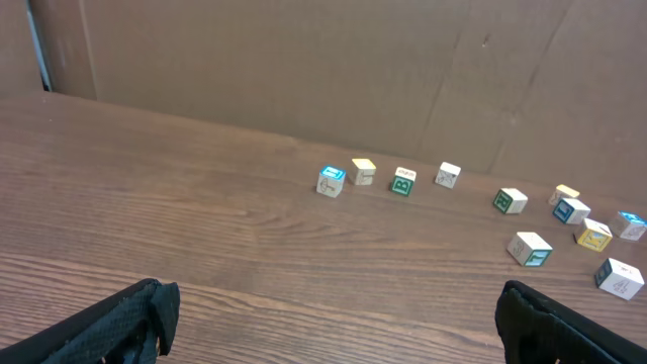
The straight-line distance between the gripper tips and the blue-faced cube at x=529, y=248 is 390 mm.
To line up with the green-edged cube at x=405, y=175, the gripper must shift right.
